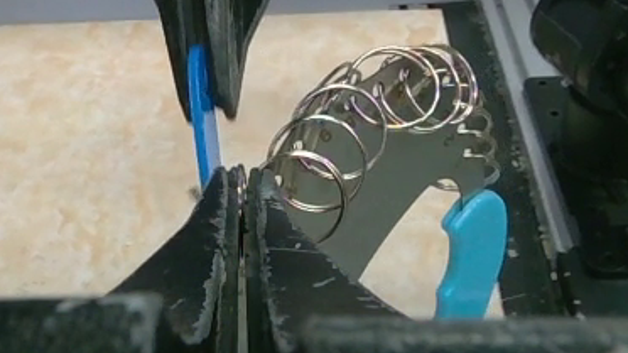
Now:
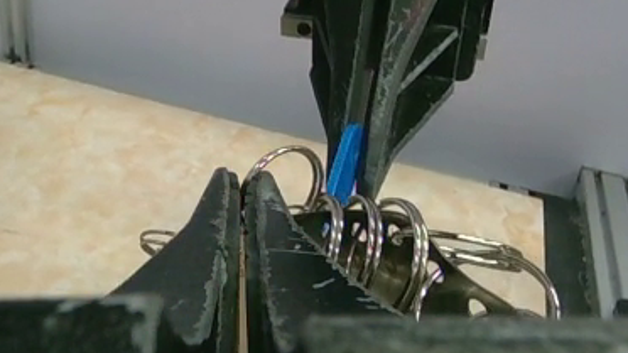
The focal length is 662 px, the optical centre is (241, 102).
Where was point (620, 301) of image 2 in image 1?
[527, 80]
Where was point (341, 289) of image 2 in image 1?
on the gripper
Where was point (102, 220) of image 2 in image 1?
[16, 156]
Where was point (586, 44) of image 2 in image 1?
out of view
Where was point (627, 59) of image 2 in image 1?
out of view
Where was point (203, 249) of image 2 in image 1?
on the gripper
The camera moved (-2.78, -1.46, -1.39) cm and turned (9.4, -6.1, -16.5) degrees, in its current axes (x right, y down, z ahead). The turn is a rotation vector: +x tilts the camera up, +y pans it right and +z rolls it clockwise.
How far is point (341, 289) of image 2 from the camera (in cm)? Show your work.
Same point in image 1: it moves with the camera, so can't triangulate
Estimated depth ≈ 8.3 cm
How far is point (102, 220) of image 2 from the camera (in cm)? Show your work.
Same point in image 1: (16, 156)
Lens distortion: small
With the camera's turn undone = (16, 156) rotated by (-9.4, 6.1, 16.5) degrees = (67, 207)
Shift in x = 67 - 102 = -35 px
Pixels from centre = 67 - 241 = -174 px
Depth = (focal length · move right - pixels from centre · move ahead) / shift = (662 · (-2.78) - (-174) · (-1.39)) / (-35) = (-1840.36 - 241.86) / (-35) = -2082.22 / (-35) = 59.5 cm
